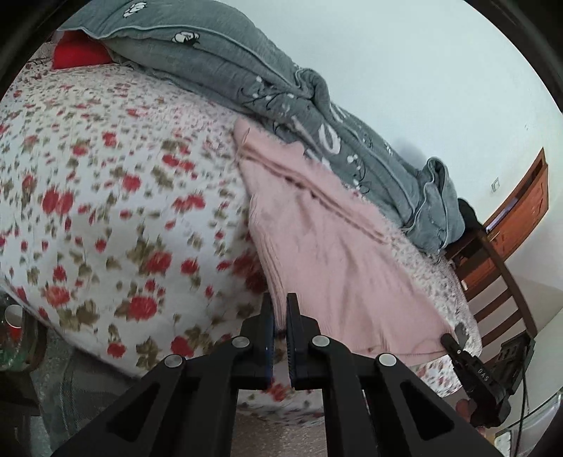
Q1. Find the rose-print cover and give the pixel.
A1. (105,210)

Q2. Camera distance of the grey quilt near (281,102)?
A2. approx. 20 in

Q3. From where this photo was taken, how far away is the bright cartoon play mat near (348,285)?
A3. I'd need a view that shows the bright cartoon play mat, and this one doesn't.

